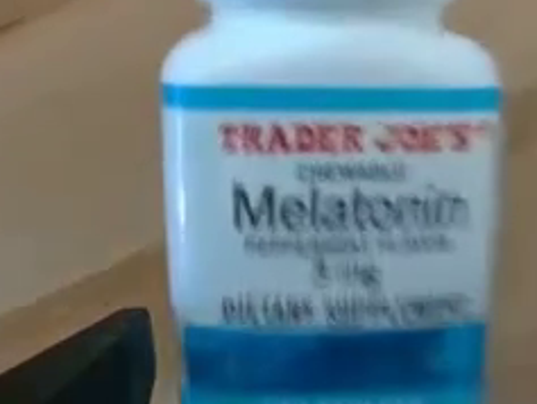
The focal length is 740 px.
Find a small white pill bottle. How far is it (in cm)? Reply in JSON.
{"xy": [331, 160], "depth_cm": 10.3}
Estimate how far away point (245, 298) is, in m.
0.11
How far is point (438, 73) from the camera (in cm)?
10.4
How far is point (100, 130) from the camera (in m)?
0.15
